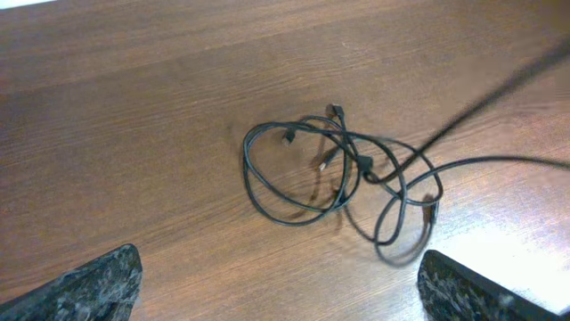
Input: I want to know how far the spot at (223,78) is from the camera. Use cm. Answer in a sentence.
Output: The range from the camera to the spot at (223,78) is 46.6 cm.
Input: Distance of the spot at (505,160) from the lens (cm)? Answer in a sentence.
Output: The spot at (505,160) appears at a camera distance of 49.6 cm.
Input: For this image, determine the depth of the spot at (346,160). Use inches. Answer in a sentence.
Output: The range from the camera to the spot at (346,160) is 18.0 in.
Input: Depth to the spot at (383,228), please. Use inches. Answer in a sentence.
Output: Along the camera's viewing axis, the spot at (383,228) is 17.3 in out.
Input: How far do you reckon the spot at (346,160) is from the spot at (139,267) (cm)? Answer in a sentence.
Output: The spot at (139,267) lies at a distance from the spot at (346,160) of about 39.3 cm.
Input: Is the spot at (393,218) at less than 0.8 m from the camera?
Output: Yes
